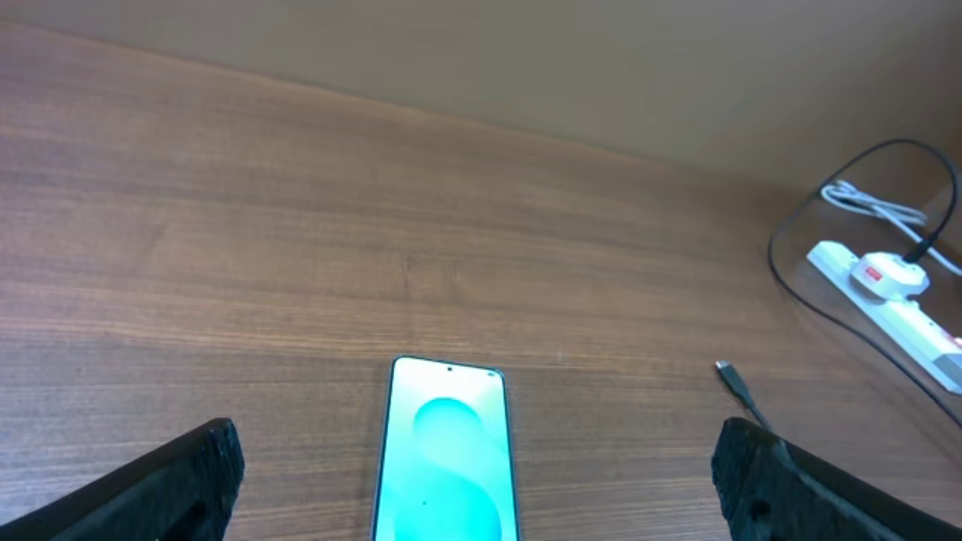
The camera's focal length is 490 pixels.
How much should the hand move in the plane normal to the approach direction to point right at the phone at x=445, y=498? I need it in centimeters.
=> Left: 1.7 centimeters, then down: 12.8 centimeters.
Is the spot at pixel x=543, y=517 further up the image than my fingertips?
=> No.
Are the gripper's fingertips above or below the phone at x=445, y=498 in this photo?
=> Above.
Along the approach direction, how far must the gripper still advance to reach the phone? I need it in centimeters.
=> Around 9.0 centimeters.
